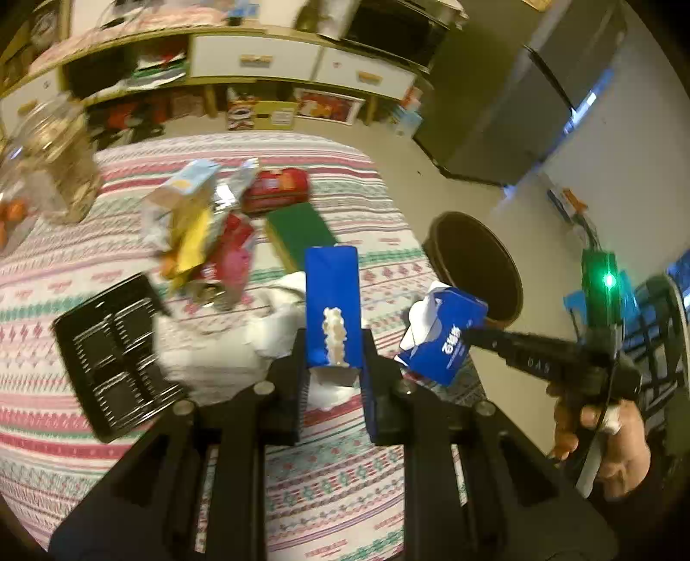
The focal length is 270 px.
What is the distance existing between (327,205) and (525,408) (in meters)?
0.925

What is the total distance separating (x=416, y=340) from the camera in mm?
237

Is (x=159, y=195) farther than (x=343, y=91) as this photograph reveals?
No

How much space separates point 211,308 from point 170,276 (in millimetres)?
52

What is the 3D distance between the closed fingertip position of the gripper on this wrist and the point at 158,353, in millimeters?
121

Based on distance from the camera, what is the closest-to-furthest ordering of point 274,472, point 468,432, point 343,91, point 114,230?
point 468,432, point 274,472, point 114,230, point 343,91

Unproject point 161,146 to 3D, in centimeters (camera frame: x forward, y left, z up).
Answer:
(30.4, 25.8, 18.8)

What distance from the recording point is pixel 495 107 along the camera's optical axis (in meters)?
0.814

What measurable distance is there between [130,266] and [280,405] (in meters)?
0.244

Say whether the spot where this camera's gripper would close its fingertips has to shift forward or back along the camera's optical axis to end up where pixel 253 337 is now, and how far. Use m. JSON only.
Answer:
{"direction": "forward", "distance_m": 0.073}

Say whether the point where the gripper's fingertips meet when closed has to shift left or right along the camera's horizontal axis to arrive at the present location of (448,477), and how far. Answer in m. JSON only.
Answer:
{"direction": "right", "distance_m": 0.025}

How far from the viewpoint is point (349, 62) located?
0.817m

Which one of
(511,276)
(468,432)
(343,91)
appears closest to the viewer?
(468,432)

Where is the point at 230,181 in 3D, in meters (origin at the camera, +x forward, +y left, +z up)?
(0.222, 0.095, 0.083)

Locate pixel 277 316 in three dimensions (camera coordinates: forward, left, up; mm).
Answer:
(213, 46, -38)

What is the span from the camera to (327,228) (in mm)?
287

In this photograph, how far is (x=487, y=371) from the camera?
2.199 feet

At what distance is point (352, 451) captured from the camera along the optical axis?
19.9 centimetres

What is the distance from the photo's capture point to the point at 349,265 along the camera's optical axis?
12.0 centimetres

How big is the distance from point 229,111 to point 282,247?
83.5 cm

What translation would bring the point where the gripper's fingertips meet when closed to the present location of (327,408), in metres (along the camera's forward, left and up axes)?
(0.084, 0.005, -0.087)

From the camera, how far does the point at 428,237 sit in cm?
44.9

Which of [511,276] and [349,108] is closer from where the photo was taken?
[511,276]

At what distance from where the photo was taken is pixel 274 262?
277mm

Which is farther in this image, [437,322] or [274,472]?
[437,322]

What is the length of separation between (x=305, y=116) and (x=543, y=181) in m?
2.908

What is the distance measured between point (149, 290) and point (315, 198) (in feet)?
0.764
